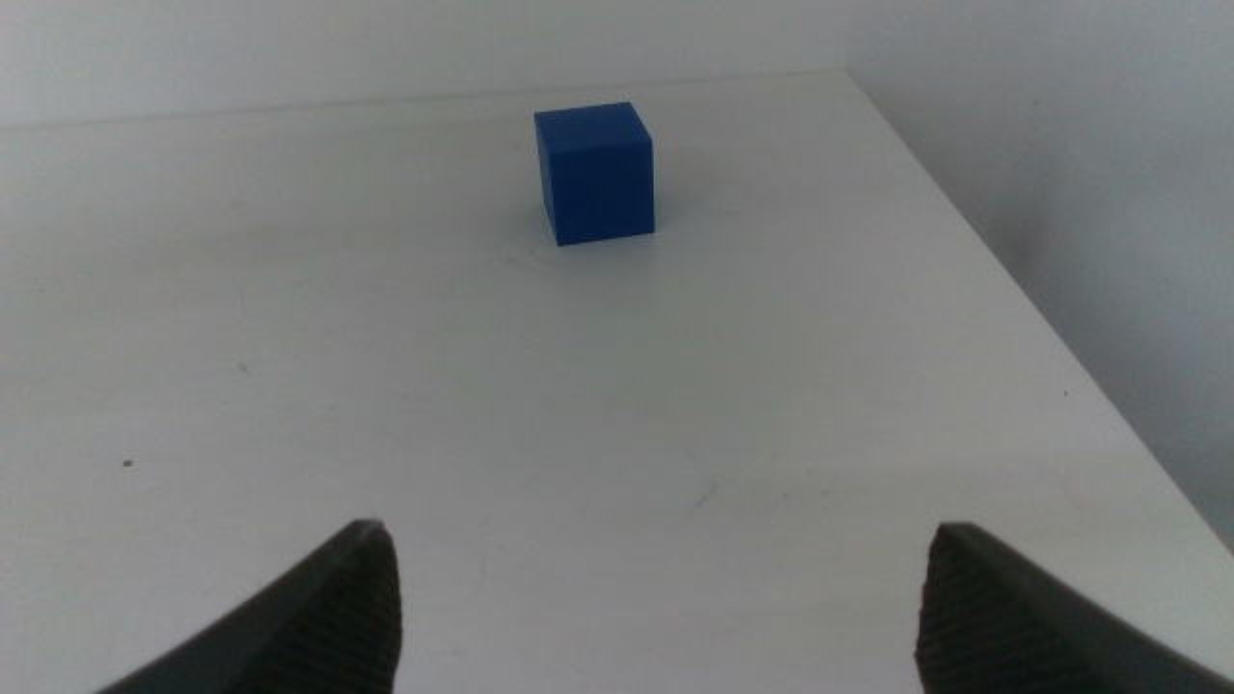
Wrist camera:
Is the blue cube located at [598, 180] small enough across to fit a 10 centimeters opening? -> yep
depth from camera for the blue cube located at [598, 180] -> 42.8 centimeters
